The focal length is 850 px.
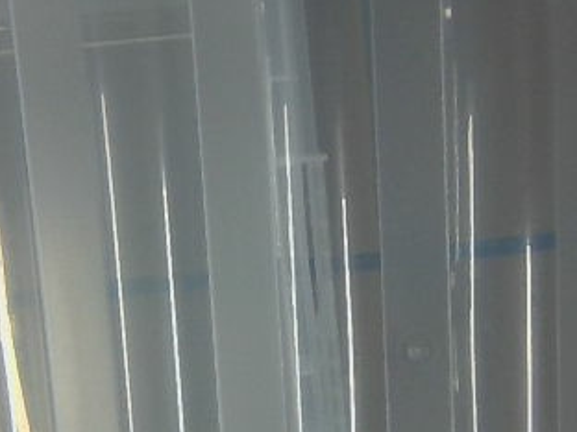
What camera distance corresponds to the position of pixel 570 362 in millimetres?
489

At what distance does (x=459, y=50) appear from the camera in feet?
1.538

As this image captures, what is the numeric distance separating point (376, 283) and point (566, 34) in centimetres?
17.4

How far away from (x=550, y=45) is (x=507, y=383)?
19.4 cm

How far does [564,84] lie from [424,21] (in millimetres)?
85

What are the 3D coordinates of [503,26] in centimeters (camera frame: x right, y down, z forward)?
(11.8, -10.4, 46.6)

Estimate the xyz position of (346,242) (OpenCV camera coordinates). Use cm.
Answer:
(3.3, 1.5, 48.6)

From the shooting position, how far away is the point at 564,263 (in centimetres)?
48.2

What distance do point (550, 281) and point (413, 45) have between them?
155 mm

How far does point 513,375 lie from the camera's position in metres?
0.492

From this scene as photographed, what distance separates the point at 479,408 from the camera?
49.5 centimetres

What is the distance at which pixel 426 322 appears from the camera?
490mm

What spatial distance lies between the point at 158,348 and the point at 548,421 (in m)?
0.231

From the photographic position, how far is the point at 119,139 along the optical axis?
0.469 m

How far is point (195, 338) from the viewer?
0.488m

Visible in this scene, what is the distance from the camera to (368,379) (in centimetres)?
49.6

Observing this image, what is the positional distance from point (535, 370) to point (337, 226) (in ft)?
0.469

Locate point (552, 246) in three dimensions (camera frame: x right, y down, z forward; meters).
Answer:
(0.150, 0.017, 0.481)
